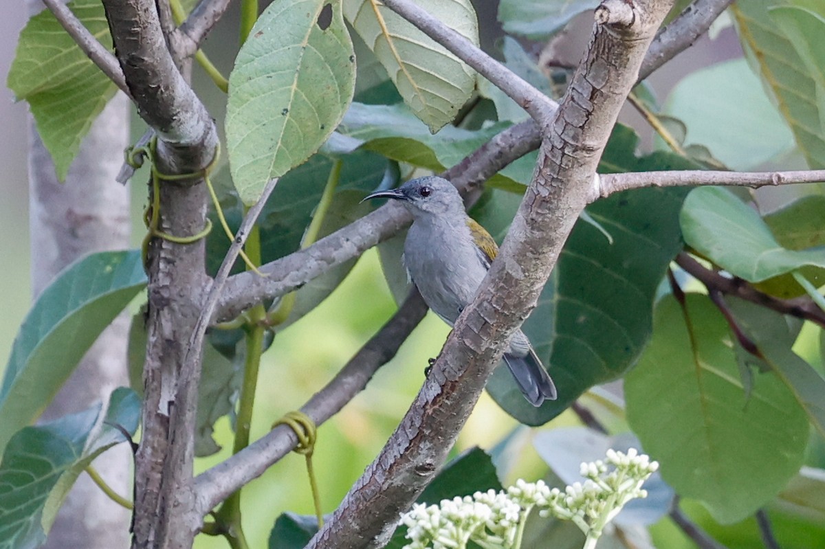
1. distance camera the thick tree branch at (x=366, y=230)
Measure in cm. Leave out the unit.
53
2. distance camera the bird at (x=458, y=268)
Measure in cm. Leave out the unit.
69
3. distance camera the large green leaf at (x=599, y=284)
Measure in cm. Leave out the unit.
60
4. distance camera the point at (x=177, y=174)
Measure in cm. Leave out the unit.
48
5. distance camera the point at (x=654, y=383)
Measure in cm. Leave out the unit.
62
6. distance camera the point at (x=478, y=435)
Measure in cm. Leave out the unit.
81
